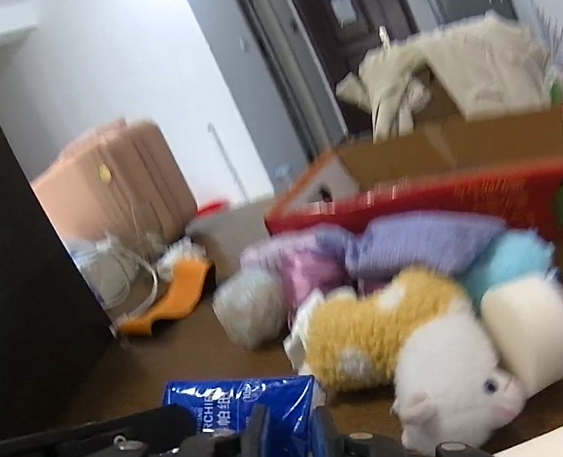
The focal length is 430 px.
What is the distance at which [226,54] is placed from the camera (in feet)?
9.513

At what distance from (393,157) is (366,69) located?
2.307 ft

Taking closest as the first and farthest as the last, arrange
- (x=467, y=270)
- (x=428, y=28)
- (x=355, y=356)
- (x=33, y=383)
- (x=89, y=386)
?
1. (x=355, y=356)
2. (x=467, y=270)
3. (x=33, y=383)
4. (x=89, y=386)
5. (x=428, y=28)

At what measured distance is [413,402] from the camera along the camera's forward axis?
171 mm

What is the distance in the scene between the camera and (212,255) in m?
0.611

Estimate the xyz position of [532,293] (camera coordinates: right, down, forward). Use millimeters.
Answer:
(122, 26, 181)

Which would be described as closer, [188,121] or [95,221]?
[95,221]

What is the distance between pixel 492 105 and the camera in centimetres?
98.9

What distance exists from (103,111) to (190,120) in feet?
2.630

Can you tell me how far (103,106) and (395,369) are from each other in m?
3.442

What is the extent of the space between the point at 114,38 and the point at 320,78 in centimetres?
243.5

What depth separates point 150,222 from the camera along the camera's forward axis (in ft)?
2.167

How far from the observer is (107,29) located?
2.815m

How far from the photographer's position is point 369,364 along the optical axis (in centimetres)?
22.4

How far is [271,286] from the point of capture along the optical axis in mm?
333

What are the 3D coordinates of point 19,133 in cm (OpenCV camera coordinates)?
(-249.1, -104.2, 351.8)

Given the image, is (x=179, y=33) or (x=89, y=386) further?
(x=179, y=33)

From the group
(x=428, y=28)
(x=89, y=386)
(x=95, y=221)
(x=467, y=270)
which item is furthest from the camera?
(x=428, y=28)

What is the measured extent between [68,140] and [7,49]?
3.896 feet

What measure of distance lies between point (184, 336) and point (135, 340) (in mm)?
83

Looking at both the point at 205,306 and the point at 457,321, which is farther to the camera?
the point at 205,306

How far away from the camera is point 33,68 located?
3.157m

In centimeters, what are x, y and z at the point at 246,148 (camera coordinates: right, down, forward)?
(-24.1, -56.1, 295.9)
